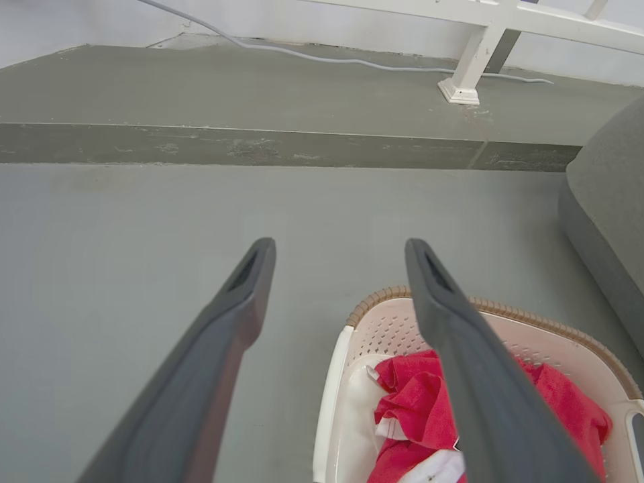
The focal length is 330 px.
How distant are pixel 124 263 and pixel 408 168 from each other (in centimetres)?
49.0

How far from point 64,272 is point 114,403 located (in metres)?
0.184

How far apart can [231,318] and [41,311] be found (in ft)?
1.436

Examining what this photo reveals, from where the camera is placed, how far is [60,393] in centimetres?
34.3

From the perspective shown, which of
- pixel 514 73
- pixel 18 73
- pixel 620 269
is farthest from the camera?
pixel 514 73

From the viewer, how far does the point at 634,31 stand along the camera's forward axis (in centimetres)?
57.3

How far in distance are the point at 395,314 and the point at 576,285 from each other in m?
0.382

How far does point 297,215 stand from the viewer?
1.701 ft

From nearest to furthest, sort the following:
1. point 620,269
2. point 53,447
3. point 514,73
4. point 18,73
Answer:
point 53,447
point 620,269
point 18,73
point 514,73

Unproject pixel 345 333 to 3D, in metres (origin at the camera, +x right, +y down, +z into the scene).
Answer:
(0.019, 0.077, 0.277)

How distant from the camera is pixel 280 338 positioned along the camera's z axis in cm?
40.8

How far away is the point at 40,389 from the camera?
342 millimetres

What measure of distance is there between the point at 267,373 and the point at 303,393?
0.155ft

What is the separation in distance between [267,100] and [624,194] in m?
0.545

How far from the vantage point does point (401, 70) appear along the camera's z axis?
2.274 ft

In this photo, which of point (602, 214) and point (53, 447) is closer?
point (53, 447)

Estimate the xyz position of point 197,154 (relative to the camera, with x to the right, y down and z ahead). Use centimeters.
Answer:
(-20.1, -14.1, 52.9)

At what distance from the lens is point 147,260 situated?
441mm

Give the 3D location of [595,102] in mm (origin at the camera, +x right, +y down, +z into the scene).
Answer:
(675, -344, 764)

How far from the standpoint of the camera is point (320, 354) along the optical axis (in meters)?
0.404

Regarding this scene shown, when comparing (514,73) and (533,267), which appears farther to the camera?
(514,73)

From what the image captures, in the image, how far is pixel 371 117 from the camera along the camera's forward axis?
0.574 meters

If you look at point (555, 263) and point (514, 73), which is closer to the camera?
point (555, 263)
